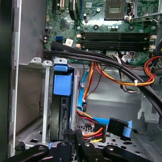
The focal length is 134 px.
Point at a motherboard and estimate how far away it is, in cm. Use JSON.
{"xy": [108, 20], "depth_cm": 29.4}
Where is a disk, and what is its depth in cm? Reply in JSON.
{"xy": [62, 101], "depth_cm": 18.2}
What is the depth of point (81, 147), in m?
0.108
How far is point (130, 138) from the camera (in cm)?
26.9
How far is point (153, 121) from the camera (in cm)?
24.7
